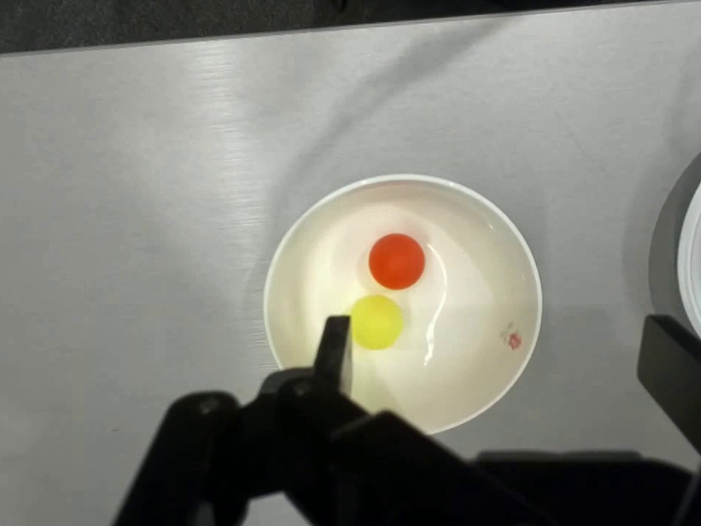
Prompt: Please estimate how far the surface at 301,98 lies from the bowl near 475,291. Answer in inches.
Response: 7.4 in.

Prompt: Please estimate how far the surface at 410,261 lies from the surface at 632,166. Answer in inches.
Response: 7.1 in.

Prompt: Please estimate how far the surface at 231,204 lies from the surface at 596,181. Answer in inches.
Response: 10.7 in.

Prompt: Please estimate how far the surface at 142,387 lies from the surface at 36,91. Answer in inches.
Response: 9.2 in.

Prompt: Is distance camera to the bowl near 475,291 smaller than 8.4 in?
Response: No.

